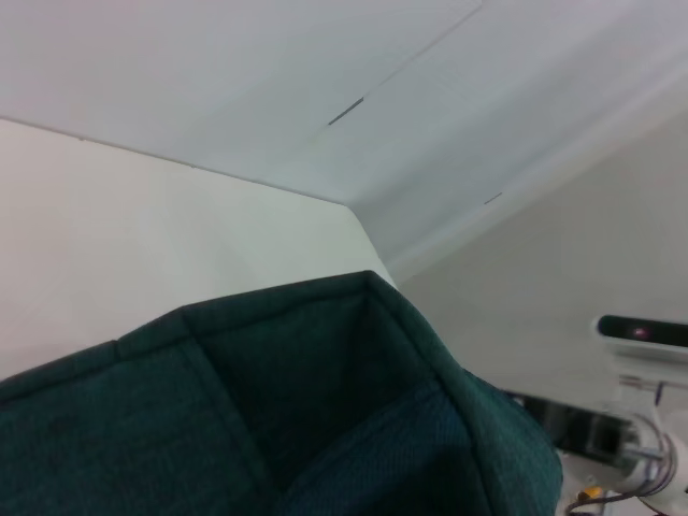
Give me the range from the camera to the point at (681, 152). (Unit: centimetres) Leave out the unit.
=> 133
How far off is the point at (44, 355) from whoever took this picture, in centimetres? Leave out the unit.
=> 31
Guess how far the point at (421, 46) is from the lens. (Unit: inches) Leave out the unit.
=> 22
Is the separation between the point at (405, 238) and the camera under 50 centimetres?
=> no
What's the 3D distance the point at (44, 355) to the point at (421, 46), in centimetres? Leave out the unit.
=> 40
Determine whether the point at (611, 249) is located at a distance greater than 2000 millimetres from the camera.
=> no
